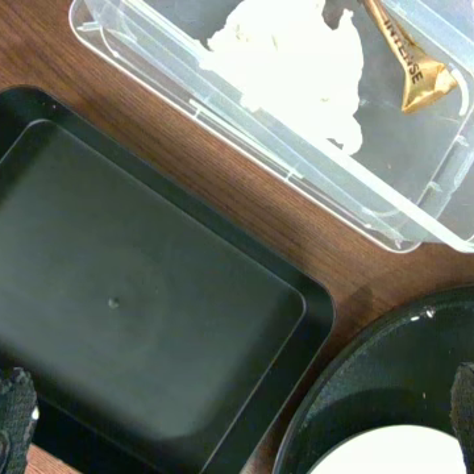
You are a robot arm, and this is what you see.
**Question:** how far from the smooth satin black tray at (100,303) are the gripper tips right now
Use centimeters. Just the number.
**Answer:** 24.0

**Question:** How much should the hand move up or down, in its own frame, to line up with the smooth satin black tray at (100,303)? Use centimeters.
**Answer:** 10.7 down

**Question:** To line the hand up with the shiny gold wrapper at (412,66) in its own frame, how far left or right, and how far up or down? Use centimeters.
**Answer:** 12.6 right; 4.7 up

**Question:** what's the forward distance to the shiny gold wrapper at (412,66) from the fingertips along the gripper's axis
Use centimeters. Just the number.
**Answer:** 28.0

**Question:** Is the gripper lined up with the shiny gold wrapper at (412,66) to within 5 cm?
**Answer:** no

